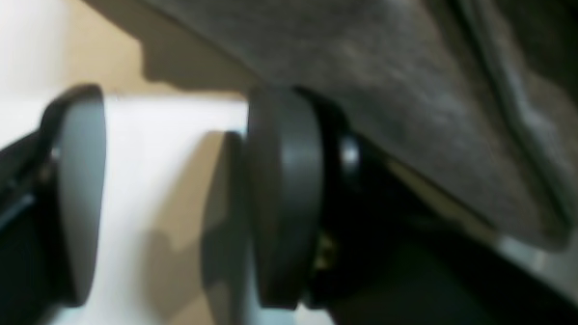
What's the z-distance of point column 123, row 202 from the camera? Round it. 0.12 m.
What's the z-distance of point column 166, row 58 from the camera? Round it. 0.13 m.
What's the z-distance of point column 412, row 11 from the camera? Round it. 0.12 m.
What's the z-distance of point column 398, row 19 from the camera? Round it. 0.12 m.
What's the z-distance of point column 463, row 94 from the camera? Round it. 0.13 m.
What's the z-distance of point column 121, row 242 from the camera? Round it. 0.12 m.
